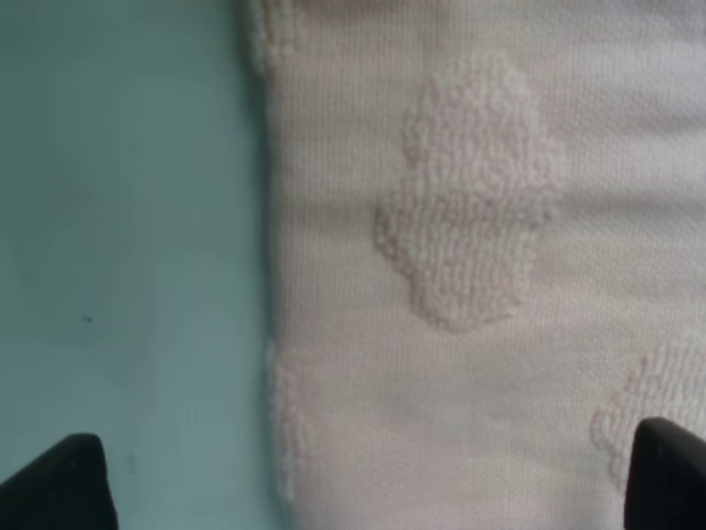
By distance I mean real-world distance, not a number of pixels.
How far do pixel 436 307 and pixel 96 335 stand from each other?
6.7cm

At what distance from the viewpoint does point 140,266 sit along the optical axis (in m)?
0.129

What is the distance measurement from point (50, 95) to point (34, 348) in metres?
0.050

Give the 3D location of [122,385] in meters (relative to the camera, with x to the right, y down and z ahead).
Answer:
(-0.048, 0.024, 0.138)

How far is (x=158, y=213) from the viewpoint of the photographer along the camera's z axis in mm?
126

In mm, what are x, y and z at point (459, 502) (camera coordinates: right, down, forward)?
(22, 50, 144)

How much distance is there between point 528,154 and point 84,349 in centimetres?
9.4

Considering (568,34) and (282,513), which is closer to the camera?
(568,34)

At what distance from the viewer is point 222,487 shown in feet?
0.485

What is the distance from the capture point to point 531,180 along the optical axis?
0.123 metres

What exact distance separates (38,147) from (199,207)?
3.0 centimetres

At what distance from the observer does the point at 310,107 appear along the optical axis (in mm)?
116

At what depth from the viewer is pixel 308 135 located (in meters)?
0.118

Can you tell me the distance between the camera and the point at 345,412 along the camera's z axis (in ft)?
0.440

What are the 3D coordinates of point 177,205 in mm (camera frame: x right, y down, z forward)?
(-33, -11, 126)

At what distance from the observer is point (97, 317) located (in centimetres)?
13.3

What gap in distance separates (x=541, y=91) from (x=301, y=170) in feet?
0.146

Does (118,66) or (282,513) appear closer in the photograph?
(118,66)

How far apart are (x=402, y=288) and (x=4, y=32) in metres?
0.082

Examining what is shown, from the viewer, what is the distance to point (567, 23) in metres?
0.116
